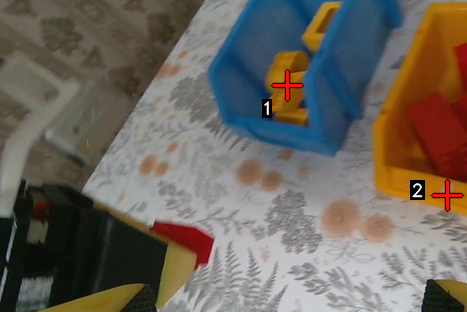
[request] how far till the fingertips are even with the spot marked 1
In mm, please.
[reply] 371 millimeters
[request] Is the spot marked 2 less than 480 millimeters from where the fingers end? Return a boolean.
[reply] true
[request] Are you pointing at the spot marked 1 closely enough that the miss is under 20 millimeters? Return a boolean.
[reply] false
